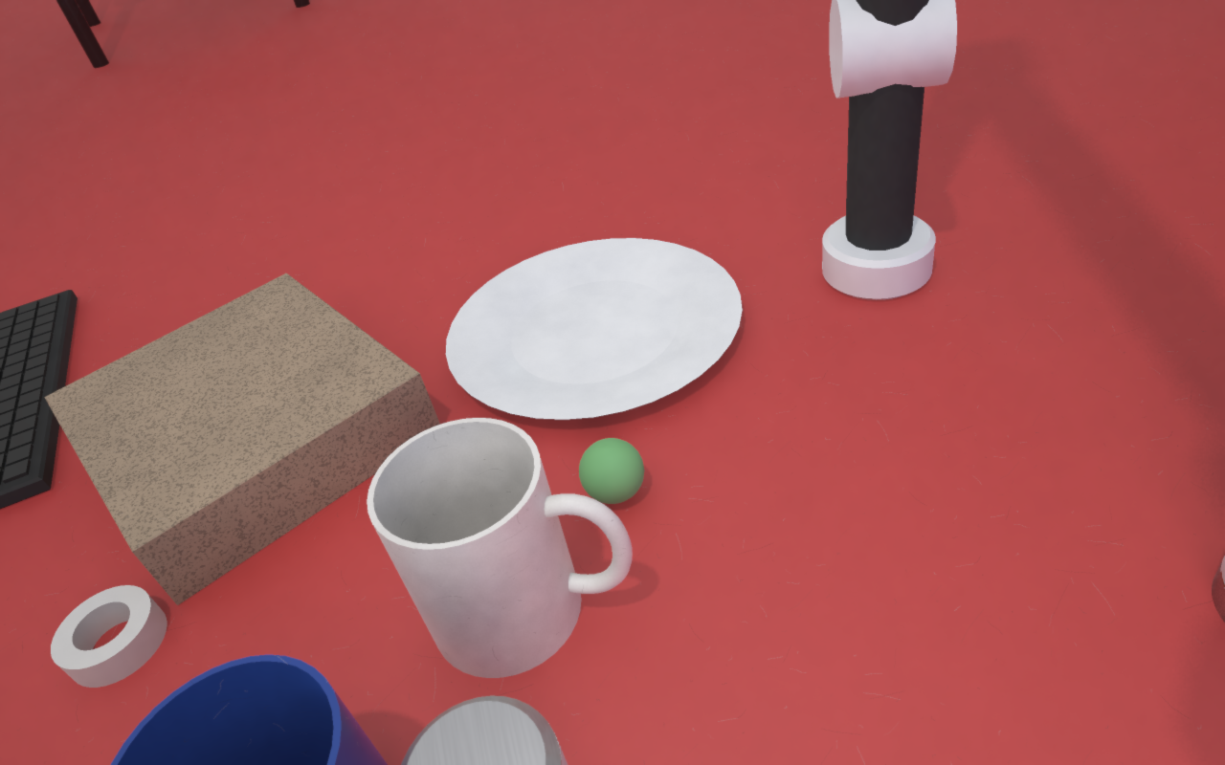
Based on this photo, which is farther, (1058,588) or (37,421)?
(37,421)

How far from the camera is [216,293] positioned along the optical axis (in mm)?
791

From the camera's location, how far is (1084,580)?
0.42 m

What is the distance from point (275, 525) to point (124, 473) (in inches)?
3.88

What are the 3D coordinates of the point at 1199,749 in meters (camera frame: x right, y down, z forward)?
(0.249, 0.156, 0.352)

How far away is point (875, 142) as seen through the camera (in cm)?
55.7

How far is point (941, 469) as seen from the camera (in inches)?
19.24

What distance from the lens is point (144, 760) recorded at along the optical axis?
326 millimetres

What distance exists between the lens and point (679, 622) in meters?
0.44

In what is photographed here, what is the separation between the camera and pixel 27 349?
2.408 feet

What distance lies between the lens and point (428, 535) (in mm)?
450

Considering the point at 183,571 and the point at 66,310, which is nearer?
the point at 183,571

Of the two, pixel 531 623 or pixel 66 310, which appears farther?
pixel 66 310

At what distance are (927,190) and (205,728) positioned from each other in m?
0.67

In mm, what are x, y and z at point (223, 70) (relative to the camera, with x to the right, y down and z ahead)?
(-640, -514, 1363)

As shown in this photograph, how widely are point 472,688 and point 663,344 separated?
28.6cm

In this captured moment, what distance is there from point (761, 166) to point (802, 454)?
394mm
